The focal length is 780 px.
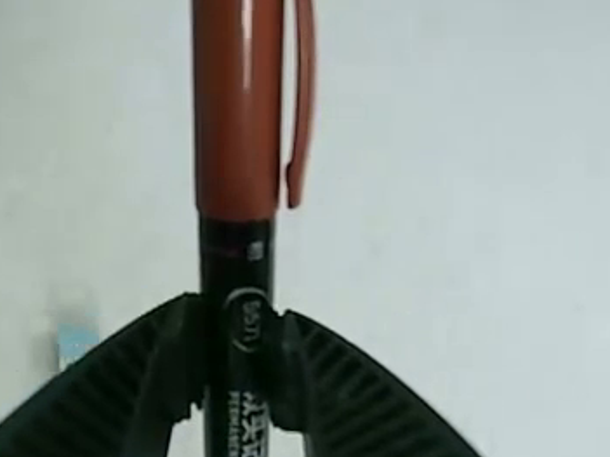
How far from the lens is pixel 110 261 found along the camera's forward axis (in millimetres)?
312

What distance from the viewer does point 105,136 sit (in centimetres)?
32.0

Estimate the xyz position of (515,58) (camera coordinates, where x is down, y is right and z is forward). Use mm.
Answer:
(-80, 99, 371)

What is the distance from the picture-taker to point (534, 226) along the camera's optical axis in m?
0.360

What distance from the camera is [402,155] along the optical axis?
35.0 centimetres

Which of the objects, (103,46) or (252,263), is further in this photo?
(103,46)

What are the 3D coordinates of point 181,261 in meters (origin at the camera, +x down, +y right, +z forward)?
(0.014, -0.051, 0.319)

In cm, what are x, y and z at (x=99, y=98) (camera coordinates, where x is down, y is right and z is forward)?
(-5.4, -8.5, 32.2)

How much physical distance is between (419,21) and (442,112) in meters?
0.044

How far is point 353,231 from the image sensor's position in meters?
0.339

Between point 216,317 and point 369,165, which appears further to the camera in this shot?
point 369,165

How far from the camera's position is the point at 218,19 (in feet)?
0.371

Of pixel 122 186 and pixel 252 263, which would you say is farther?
pixel 122 186

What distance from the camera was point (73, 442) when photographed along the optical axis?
96 mm

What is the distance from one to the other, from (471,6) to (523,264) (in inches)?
4.85

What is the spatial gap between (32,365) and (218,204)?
20.7cm

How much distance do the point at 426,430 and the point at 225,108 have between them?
0.054m

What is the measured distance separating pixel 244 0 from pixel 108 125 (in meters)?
0.221

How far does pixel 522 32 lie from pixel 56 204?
22.8 centimetres

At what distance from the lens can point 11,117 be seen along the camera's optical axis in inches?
12.25

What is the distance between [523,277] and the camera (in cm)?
35.5
